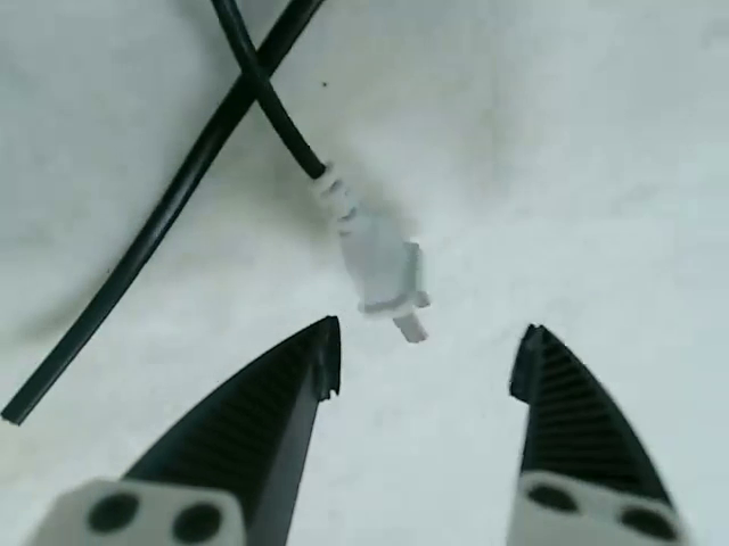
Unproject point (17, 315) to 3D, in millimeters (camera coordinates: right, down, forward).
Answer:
(-81, 12, 123)

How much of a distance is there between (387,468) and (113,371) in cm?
10.2

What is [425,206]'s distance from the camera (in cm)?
14.3

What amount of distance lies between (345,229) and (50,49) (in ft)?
0.244

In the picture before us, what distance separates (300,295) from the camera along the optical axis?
144 millimetres

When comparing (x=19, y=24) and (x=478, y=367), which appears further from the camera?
(x=478, y=367)

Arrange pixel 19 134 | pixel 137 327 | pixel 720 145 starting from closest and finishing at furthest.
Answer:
pixel 19 134
pixel 137 327
pixel 720 145

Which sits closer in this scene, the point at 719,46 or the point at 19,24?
the point at 19,24

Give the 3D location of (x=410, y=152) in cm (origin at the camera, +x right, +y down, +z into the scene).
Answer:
(1.4, -2.9, 13.4)

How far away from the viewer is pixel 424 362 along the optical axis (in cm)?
17.0

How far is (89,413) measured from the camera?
0.463 feet

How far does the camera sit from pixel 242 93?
0.112 metres

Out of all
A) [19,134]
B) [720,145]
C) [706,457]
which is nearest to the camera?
[19,134]

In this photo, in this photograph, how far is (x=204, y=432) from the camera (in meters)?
0.092

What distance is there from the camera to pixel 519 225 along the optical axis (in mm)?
156

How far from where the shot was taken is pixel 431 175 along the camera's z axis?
13.9cm

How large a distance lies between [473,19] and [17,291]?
0.408 feet

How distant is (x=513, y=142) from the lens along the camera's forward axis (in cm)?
14.3

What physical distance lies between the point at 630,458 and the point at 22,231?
12.8 cm

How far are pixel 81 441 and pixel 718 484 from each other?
31.1 centimetres

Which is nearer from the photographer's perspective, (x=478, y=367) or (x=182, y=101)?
(x=182, y=101)

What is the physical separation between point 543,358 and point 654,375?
0.134m

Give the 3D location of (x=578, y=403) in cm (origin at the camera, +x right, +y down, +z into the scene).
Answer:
(4.1, 2.6, 9.8)
